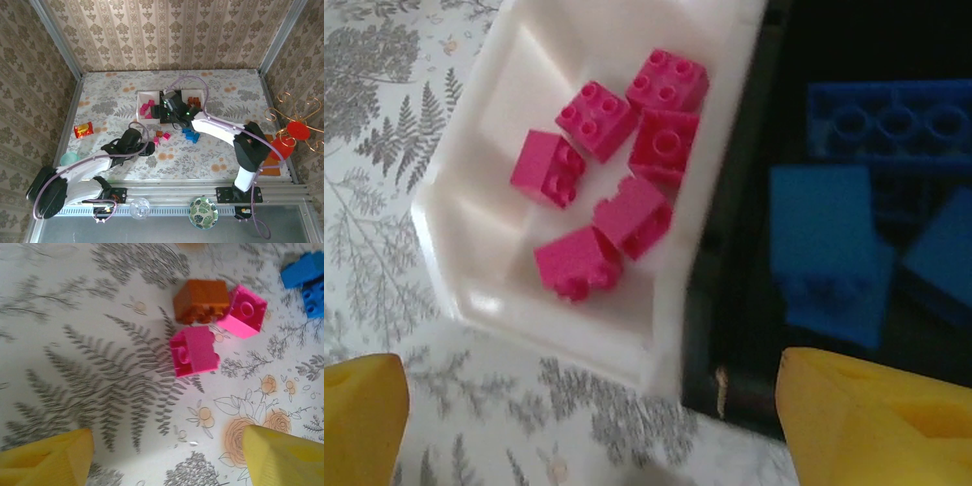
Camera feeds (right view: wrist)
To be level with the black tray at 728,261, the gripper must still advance 7.2 centimeters.
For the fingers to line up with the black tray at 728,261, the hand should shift 4.7 centimeters right.
